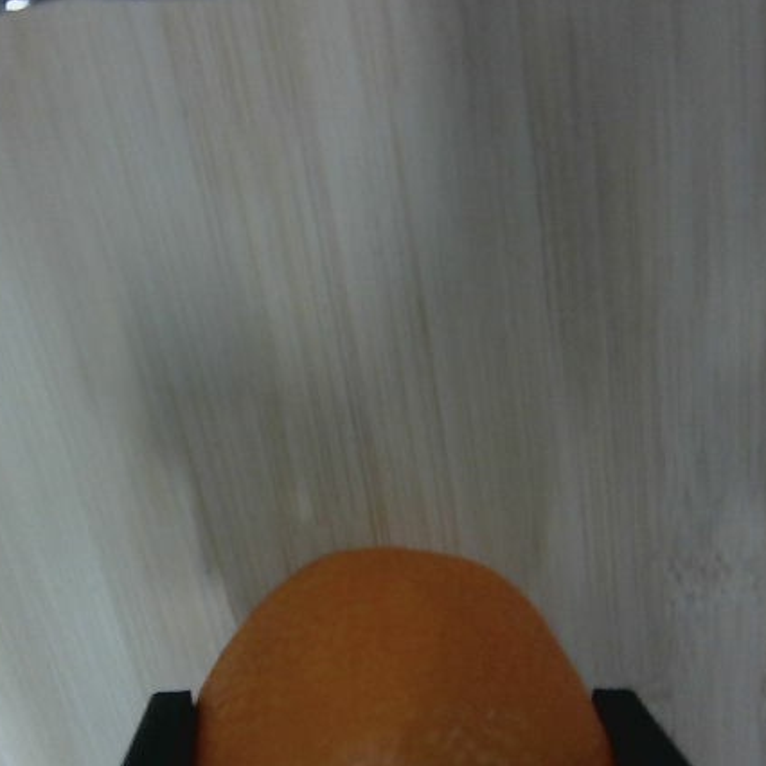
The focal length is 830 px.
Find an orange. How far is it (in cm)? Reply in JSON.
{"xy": [396, 707], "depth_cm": 11.8}
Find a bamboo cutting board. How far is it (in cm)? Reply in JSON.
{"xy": [148, 306], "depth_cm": 15.3}
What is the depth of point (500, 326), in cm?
15.2
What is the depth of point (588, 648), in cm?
17.6
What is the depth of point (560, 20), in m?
0.134
